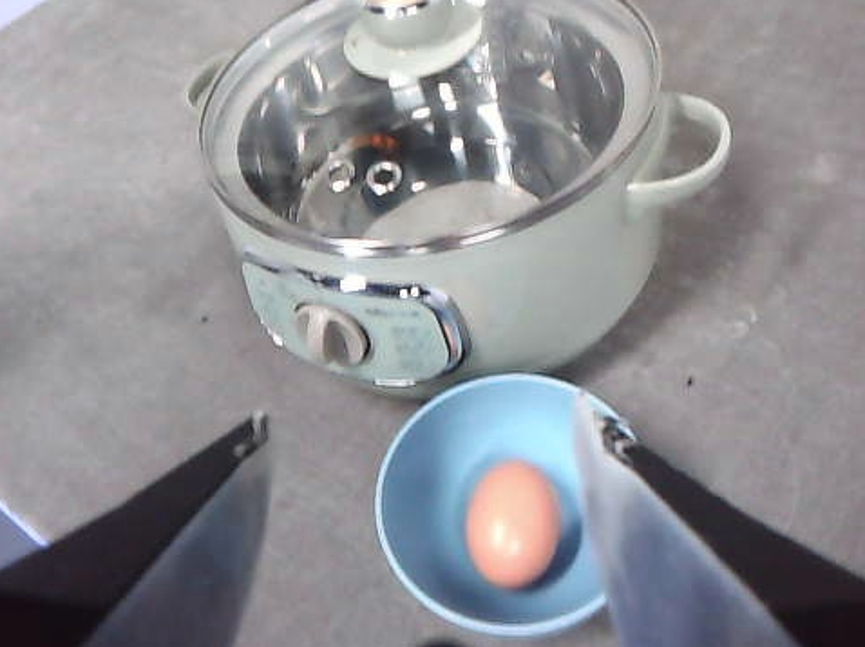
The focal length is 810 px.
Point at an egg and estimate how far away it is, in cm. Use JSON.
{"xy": [514, 510], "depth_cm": 36.6}
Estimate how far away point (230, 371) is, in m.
0.50
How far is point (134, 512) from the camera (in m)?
0.09
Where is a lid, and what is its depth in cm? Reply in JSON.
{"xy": [429, 107], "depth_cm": 50.3}
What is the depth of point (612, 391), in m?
0.45
